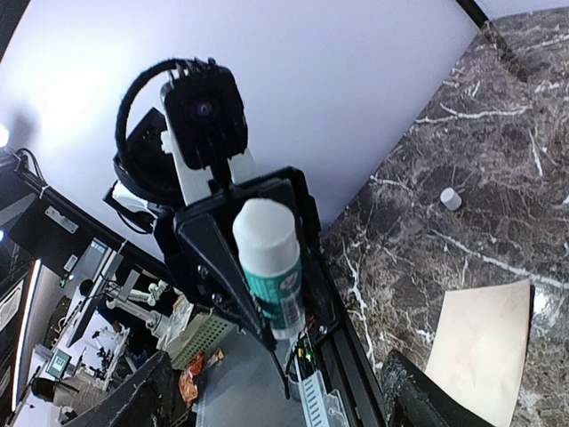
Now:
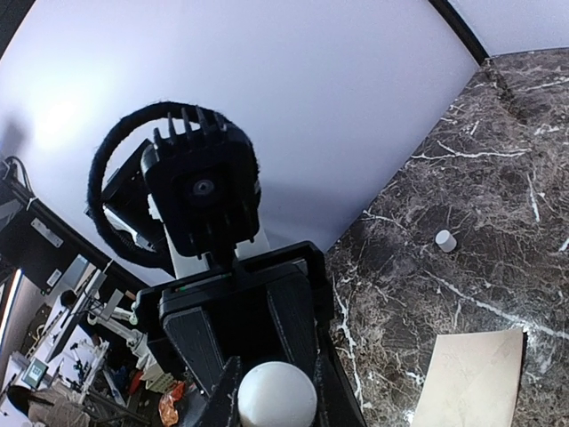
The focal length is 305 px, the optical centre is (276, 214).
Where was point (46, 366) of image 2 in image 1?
[69, 356]
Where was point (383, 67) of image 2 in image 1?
[382, 34]
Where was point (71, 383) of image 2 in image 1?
[95, 371]
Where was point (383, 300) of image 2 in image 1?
[392, 261]
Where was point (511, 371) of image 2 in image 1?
[520, 324]
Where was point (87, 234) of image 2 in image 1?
[100, 216]
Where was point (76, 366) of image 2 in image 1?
[99, 353]
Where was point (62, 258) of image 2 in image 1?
[78, 243]
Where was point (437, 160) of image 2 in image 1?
[441, 122]
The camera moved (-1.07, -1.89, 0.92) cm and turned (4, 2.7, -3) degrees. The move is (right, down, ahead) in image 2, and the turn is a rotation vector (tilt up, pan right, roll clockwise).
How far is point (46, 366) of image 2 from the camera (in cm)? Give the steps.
Match in image 1: (69, 356)
Lens distortion: too large to triangulate
Depth: about 234.0 cm
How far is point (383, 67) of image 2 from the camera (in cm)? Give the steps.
Match in image 1: (382, 34)
Lens distortion: too large to triangulate
Depth: about 59.8 cm
